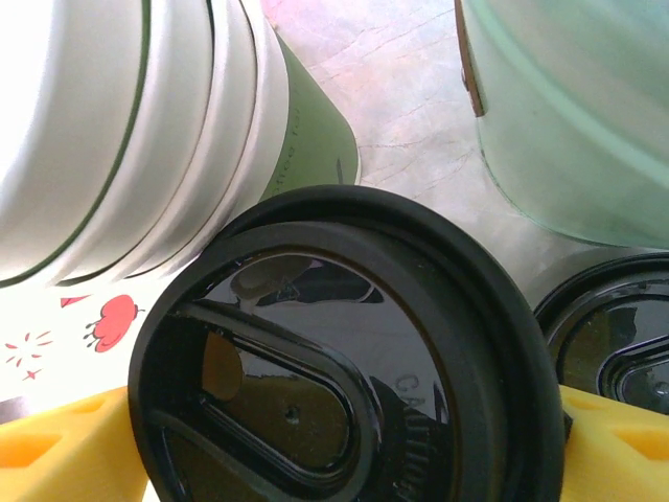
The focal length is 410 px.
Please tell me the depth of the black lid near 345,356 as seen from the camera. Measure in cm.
7.3 centimeters
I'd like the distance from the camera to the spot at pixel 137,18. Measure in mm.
55 millimeters
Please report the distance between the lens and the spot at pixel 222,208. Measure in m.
0.091 meters
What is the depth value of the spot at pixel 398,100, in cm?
18.5 centimeters
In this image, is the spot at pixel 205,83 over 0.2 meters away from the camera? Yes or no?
No
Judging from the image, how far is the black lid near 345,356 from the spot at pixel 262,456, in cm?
2.8 centimeters
